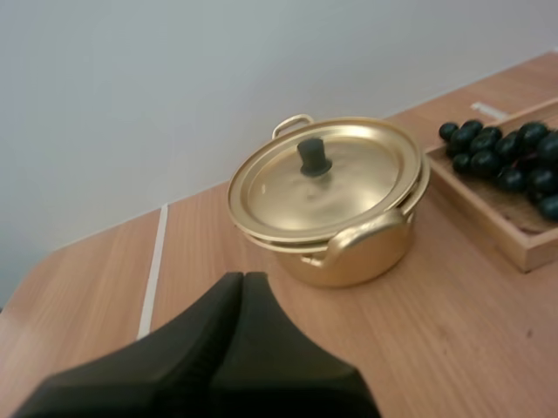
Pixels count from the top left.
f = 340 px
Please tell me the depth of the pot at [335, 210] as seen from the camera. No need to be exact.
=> 252 millimeters
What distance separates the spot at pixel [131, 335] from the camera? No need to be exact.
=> 320 millimeters
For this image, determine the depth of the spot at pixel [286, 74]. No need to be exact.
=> 439 millimeters
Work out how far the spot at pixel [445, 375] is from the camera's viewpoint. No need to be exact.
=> 208 millimeters
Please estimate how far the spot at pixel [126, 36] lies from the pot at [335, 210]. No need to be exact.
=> 318 millimeters
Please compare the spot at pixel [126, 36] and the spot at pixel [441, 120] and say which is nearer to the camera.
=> the spot at pixel [126, 36]
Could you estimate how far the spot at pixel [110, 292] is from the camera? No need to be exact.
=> 385 millimeters
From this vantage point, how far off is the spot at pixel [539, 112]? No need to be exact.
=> 352 millimeters
